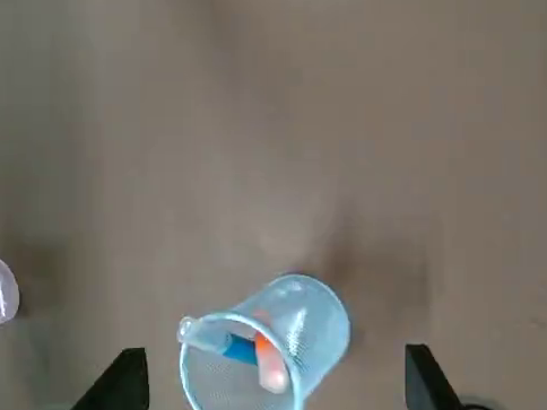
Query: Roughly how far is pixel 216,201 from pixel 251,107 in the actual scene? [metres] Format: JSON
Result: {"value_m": 0.086}
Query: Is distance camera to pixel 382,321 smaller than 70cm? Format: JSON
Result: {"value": true}
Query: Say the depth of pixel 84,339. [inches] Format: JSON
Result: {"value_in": 19.1}
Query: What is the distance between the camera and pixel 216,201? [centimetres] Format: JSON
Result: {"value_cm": 37.9}
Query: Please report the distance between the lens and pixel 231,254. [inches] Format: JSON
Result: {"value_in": 14.9}
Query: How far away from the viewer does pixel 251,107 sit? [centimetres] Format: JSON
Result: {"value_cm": 35.0}
